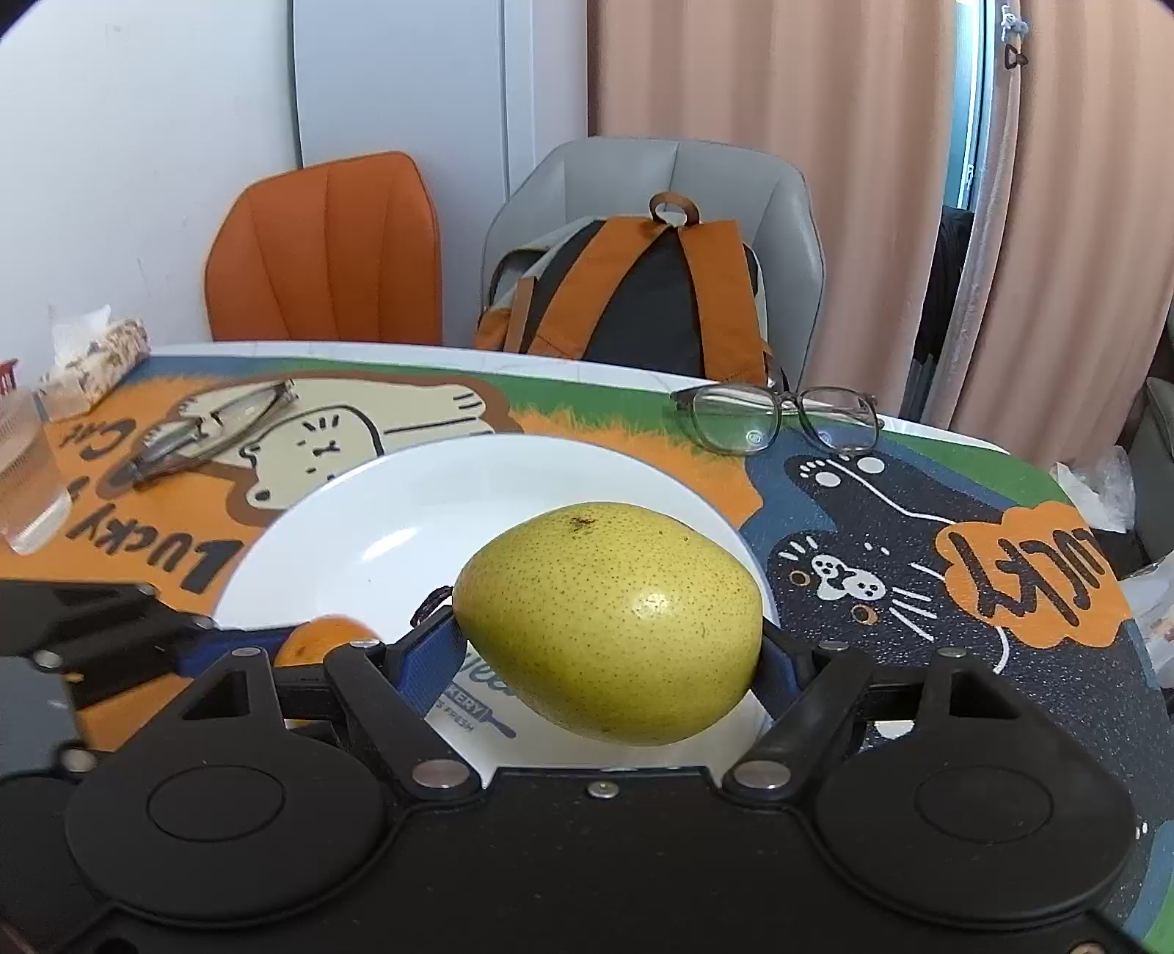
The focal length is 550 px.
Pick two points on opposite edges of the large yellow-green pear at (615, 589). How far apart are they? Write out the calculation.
Actual size ~ 5.2 cm
Edges: (575, 733), (639, 506)
Apparent size = sqrt((639 - 575)**2 + (733 - 506)**2) = 236 px
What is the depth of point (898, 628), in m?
0.215
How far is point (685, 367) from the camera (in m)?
0.576
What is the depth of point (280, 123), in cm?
82.2
